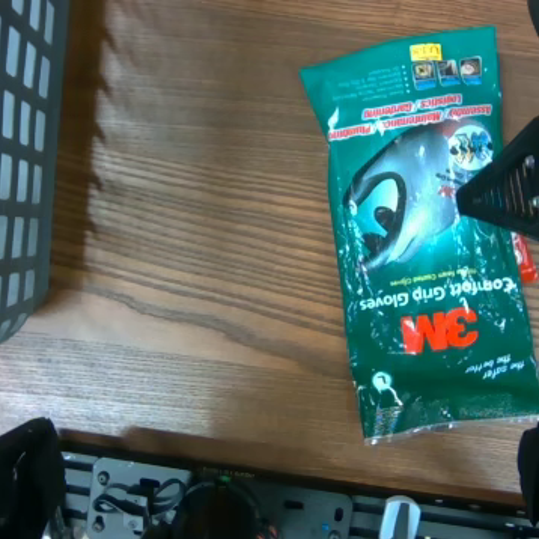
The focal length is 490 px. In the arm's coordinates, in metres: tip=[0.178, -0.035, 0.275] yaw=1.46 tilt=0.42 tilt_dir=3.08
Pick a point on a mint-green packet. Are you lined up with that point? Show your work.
Mint-green packet: at (407, 97)
Going straight down, the gripper lands at: (305, 300)
Gap right in the picture ≈ 0.069 m
Gap up in the picture ≈ 0.147 m
Picture right, in the arm's axes = (cos(yaw), sin(yaw)) = (cos(1.46), sin(1.46)) = (0.111, 0.994)
Picture up, in the arm's axes = (-sin(yaw), cos(yaw)) = (-0.994, 0.111)
Move = gap right × picture right + gap up × picture up = 0.069 × (0.111, 0.994) + 0.147 × (-0.994, 0.111) = (-0.138, 0.085) m
Goal = tip + move = (0.178, -0.035) + (-0.138, 0.085) = (0.040, 0.050) m
Length of the move = √((-0.138)² + 0.085²) = 0.162 m
Lined up (within 0.02 m)? 0.162 ≥ 0.02, so no
